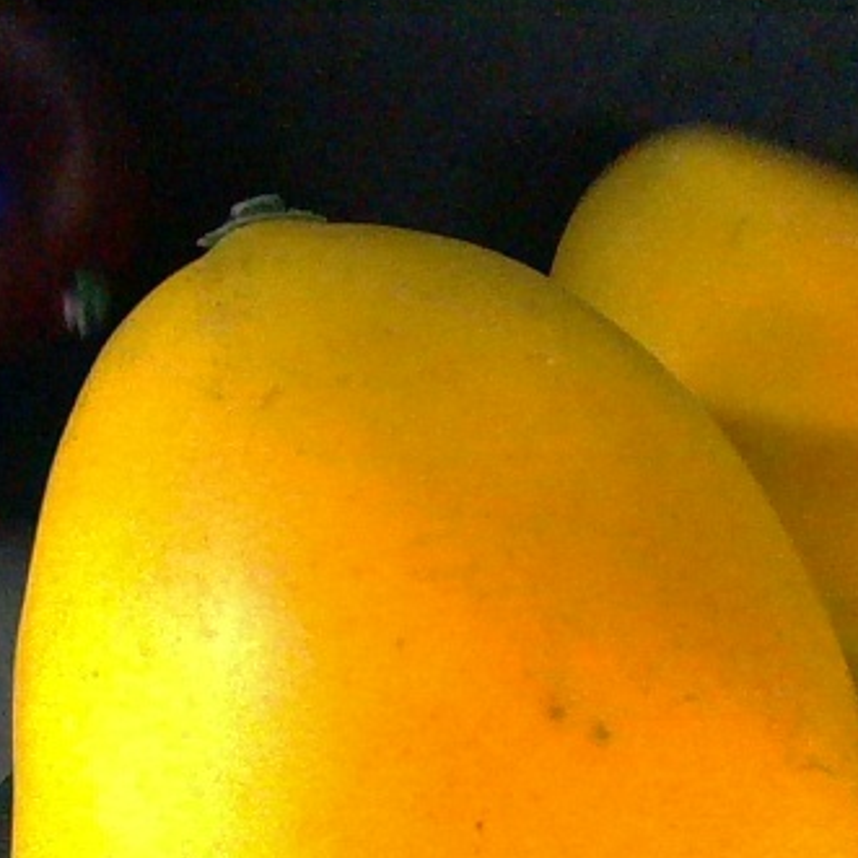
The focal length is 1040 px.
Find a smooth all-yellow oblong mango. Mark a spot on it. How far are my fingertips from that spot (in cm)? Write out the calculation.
Where the fingertips would meet: at (387, 741), depth ≈ 10.0 cm
Smooth all-yellow oblong mango: at (447, 781), depth ≈ 6.1 cm
Forward = object depth - fingertip depth = 6.1 - 10.0 = -3.9 cm
Right of the fingertips ≈ 0.0 cm
Down from the fingertips ≈ -0.6 cm
Total distance = √(forward² + right² + down²) = √((-3.9)² + 0.0² + (-0.6)²) = 3.9 cm
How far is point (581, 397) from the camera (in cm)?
6.9
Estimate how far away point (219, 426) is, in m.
0.067
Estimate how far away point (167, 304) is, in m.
0.076
